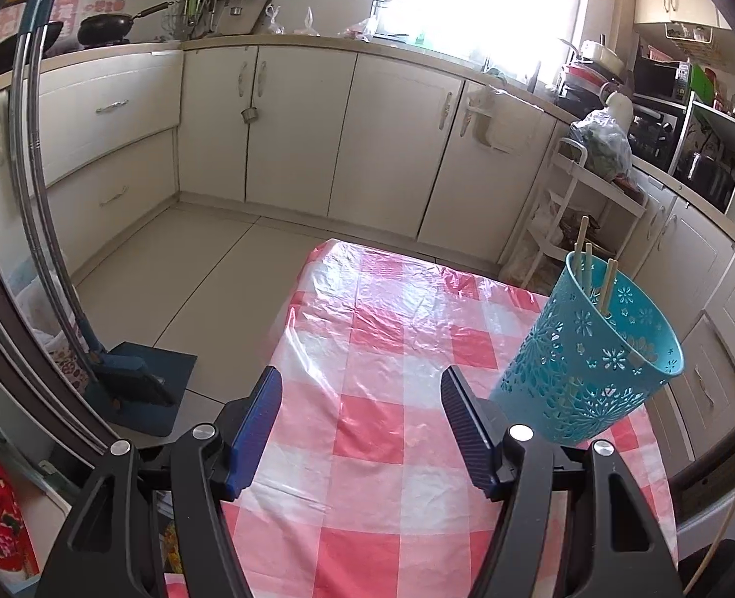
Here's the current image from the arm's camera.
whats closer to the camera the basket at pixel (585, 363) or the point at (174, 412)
basket at pixel (585, 363)

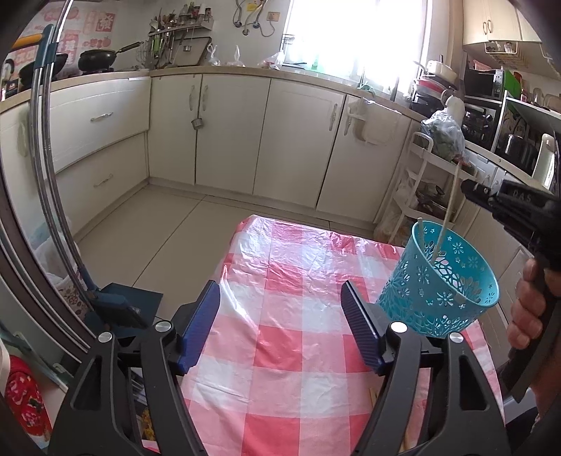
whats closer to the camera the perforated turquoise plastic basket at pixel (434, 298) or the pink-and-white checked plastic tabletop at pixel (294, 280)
perforated turquoise plastic basket

